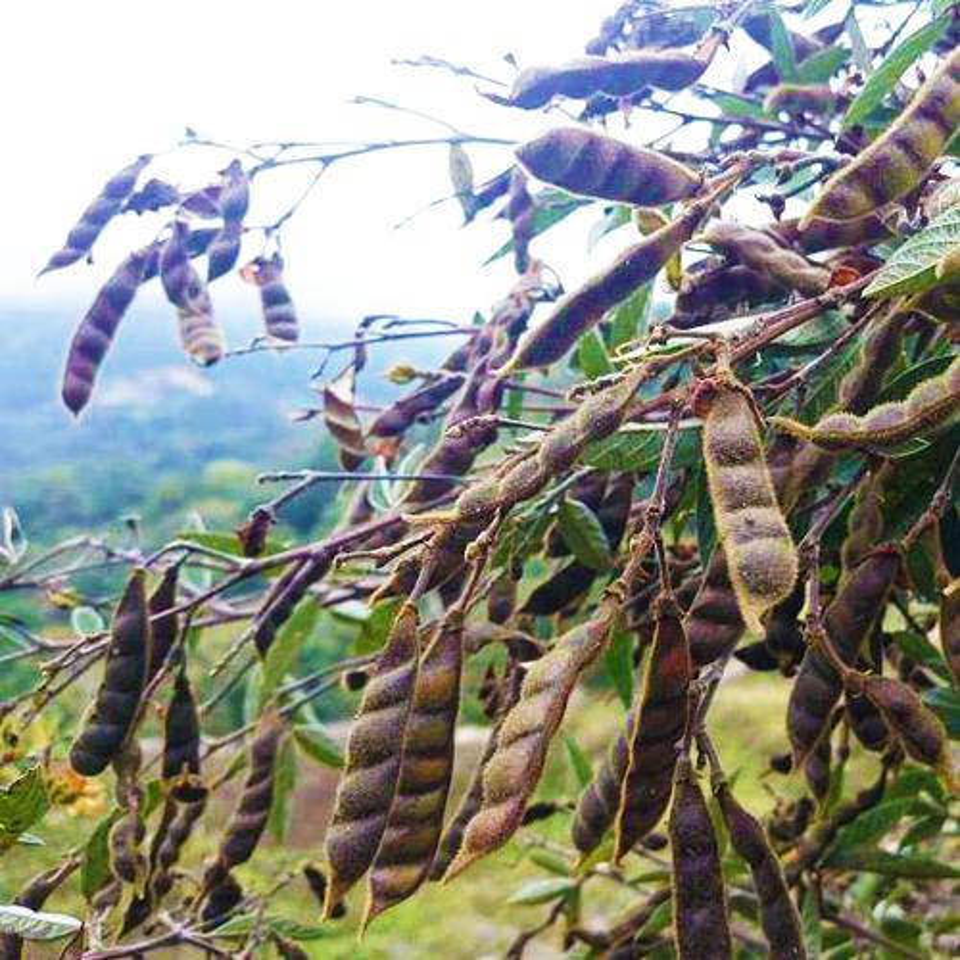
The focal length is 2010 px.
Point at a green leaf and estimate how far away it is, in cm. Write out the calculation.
Pixel: (893, 70)
Endpoints: (843, 127), (943, 18)
Size in the image = √((943 − 843)² + (127 − 18)²) = 148 px
Real size ≈ 3.6 cm
Distance from the camera = focal length × real size / size in the image = 2010 × 3.6 / 148 = 48.9 cm
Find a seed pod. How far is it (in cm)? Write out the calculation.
Pixel: (371, 759)
Endpoints: (329, 912), (409, 605)
Size in the image = √((409 − 329)² + (912 − 605)²) = 317 px
Real size ≈ 6.5 cm
Distance from the camera = focal length × real size / size in the image = 2010 × 6.5 / 317 = 41.2 cm
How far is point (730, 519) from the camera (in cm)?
37.9
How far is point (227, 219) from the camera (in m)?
0.63
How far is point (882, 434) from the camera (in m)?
0.40
